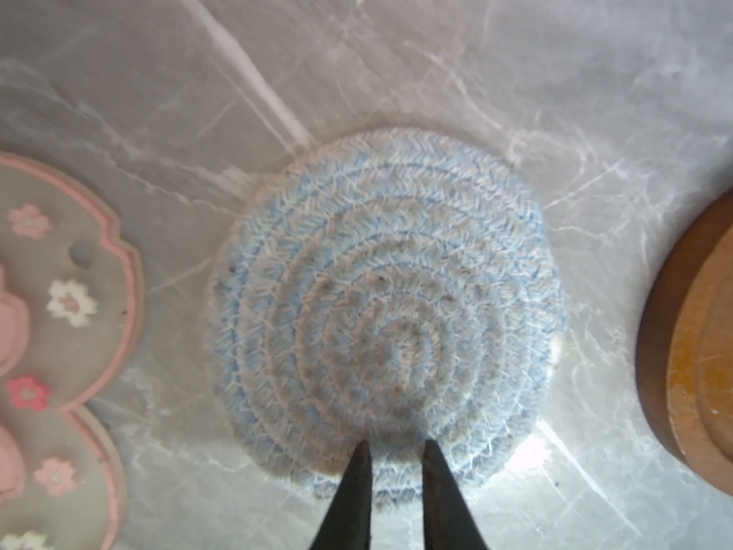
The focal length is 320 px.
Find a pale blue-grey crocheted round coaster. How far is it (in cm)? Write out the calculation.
Location: (387, 294)
Edge pixels: (344, 136), (417, 496)
Apparent size = sqrt((417 - 344)**2 + (496 - 136)**2) = 367 px
Physical size ~ 10.7 cm
Depth = focal length * physical size / apparent size = 320 * 10.7 / 367 = 9.3 cm
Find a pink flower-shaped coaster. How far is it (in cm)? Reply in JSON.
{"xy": [54, 294], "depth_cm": 8.4}
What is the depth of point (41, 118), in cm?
7.8
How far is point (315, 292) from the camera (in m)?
0.090
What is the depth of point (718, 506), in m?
0.123
